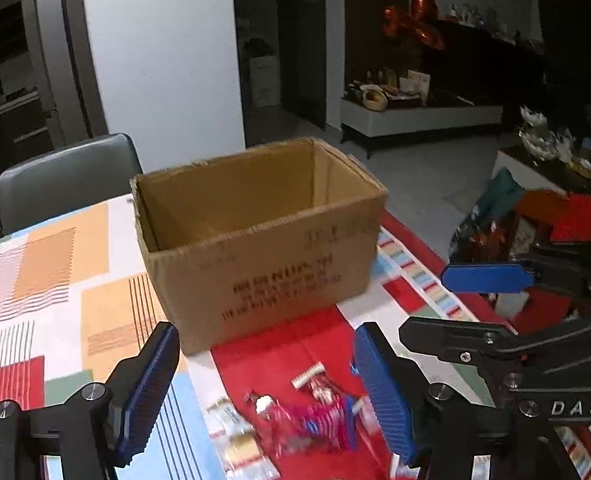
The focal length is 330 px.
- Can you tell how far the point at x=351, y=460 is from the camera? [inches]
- The point at x=351, y=460 sits about 9.7 in away.
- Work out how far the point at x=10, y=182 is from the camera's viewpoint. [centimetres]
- Around 52.9 cm.
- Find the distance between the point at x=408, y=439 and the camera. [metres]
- Depth: 0.066 m.
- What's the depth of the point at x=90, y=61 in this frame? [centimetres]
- Around 95.1 cm.
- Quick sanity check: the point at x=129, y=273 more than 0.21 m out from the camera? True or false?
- true
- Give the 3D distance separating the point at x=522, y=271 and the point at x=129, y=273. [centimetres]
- About 46.2 cm.
